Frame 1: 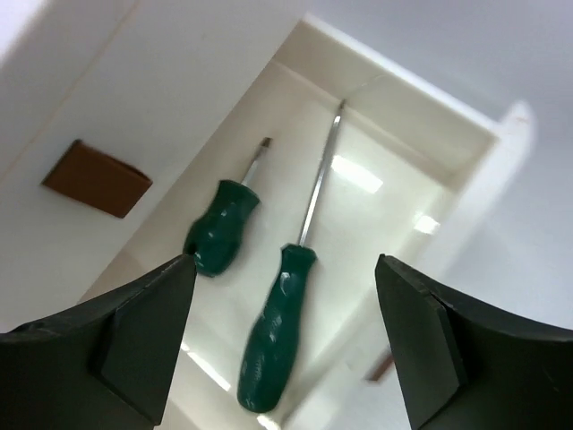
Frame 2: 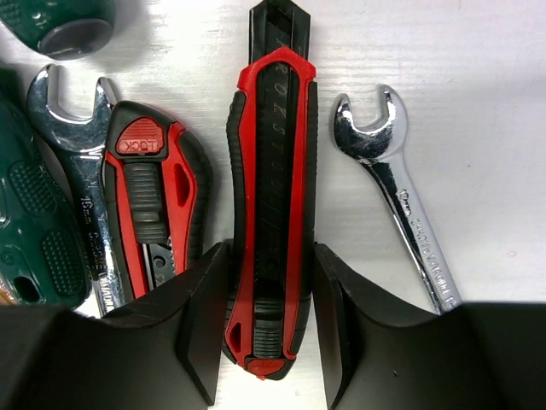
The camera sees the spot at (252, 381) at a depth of 17.6 cm.
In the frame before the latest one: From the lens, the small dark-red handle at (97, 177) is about 13.8 cm away.
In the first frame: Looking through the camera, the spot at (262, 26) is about 16.6 cm away.
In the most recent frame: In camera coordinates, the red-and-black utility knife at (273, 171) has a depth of 12.2 cm.
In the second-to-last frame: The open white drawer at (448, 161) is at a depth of 21.2 cm.
